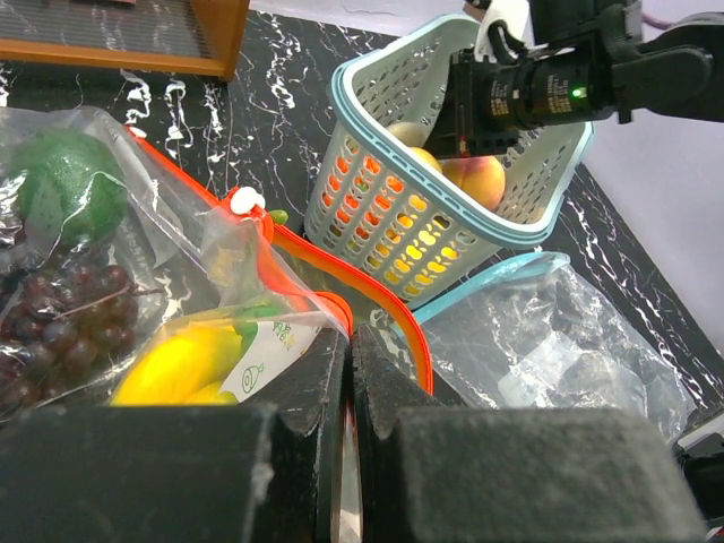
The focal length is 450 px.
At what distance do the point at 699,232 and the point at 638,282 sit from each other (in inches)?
5.72

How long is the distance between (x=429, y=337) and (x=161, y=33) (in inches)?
18.53

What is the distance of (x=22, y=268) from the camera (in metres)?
0.253

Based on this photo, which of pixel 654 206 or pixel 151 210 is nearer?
pixel 151 210

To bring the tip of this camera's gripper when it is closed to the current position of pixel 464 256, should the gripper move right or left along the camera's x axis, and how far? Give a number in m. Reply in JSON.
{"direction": "right", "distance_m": 0.086}

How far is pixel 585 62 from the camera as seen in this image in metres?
0.327

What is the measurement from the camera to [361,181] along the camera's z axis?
13.44 inches

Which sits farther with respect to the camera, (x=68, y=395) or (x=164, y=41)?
(x=164, y=41)

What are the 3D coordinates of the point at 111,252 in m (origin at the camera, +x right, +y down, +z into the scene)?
(-0.198, -0.018, 0.361)

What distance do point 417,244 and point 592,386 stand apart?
279 millimetres

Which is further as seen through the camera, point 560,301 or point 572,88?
point 560,301

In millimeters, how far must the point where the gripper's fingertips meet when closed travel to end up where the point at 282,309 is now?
25

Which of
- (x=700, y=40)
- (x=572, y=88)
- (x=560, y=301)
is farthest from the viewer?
(x=560, y=301)

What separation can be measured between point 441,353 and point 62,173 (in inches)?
13.52

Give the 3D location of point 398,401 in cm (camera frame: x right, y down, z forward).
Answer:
(0.8, 2.4, 8.3)

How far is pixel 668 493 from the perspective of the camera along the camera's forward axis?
30mm

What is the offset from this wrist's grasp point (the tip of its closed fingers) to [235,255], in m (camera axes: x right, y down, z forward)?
(-0.051, -0.028, 0.051)

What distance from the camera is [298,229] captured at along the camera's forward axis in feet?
1.492

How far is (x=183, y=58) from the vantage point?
0.485 m

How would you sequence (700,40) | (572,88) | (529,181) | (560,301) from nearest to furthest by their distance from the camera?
(700,40)
(572,88)
(529,181)
(560,301)

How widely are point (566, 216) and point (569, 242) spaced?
0.176 ft

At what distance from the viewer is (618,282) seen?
0.632 m

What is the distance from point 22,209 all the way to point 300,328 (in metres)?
0.216

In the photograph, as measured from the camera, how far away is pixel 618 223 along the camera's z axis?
2.358 ft

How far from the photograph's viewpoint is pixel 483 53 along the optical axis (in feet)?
1.322

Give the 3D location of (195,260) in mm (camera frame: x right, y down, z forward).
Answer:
(-117, -10, 328)

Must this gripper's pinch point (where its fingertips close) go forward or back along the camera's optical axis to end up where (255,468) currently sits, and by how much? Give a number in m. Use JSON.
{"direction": "back", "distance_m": 0.116}
